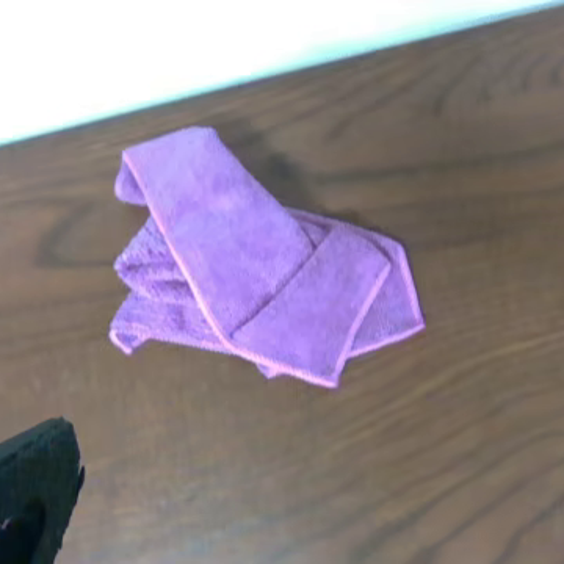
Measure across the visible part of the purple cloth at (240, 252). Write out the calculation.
Actual span ≈ 16.8 cm
Edge pixels: (135, 235), (411, 281)
Span in the image = sqrt((411 - 135)^2 + (281 - 235)^2) = 280 px
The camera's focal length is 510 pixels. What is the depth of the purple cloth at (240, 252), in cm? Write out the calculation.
Depth = focal length * actual span / span in the image = 510 * 16.8 / 280 = 30.6 cm
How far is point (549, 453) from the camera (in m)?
0.28
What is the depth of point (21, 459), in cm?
8.1
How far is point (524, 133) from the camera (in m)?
0.34
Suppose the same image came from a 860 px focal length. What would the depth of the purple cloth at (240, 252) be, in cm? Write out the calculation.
Depth = focal length * actual span / span in the image = 860 * 16.8 / 280 = 51.6 cm
